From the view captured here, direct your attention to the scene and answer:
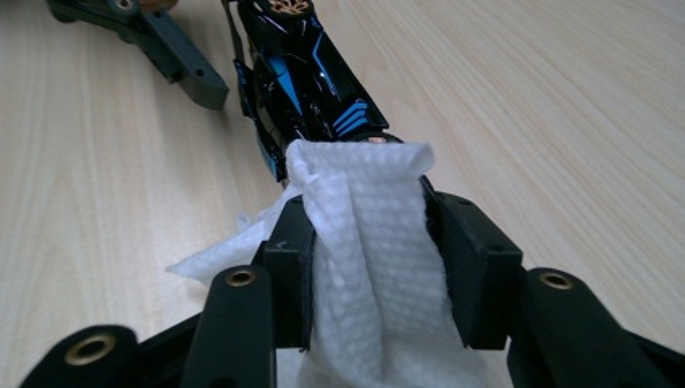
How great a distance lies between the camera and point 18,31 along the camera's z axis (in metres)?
0.23

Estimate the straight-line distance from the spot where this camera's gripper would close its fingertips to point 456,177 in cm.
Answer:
8.6

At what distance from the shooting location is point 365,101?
0.361ft

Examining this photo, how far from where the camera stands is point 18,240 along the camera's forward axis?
151 mm

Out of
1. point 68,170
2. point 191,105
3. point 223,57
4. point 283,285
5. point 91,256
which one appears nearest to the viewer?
point 283,285

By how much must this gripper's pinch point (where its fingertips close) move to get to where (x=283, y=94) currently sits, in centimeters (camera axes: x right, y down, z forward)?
(-3.0, -4.2, 1.5)

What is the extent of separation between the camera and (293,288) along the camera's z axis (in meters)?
0.07

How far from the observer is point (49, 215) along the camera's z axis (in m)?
0.16

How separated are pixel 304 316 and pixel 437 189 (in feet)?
0.40

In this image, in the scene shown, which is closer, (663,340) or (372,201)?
(372,201)

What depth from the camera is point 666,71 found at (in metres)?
0.24

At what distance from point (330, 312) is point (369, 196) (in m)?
0.03

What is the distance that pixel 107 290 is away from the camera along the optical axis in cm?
14.0

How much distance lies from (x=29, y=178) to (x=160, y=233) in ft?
0.25

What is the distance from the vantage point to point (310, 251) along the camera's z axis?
0.08 meters

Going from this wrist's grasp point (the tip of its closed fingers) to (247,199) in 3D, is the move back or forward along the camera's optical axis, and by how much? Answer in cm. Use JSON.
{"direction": "forward", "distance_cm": 5.5}

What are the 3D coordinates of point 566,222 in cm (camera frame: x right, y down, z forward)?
(10.8, 1.4, 16.8)

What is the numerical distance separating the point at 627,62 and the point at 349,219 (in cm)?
27.0

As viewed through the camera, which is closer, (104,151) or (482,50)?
(104,151)

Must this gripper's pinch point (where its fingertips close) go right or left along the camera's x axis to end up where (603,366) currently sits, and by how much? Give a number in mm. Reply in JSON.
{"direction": "right", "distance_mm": 27}

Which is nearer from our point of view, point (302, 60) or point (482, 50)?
point (302, 60)

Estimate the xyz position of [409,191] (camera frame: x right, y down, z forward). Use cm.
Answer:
(1.6, -0.1, 8.5)

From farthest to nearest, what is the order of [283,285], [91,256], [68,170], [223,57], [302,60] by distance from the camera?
1. [223,57]
2. [68,170]
3. [91,256]
4. [302,60]
5. [283,285]

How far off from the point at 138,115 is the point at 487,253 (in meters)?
0.20

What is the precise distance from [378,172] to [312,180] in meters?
0.02

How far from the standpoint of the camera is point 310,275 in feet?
0.25

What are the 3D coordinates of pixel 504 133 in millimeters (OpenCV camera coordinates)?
(93, -34, 199)
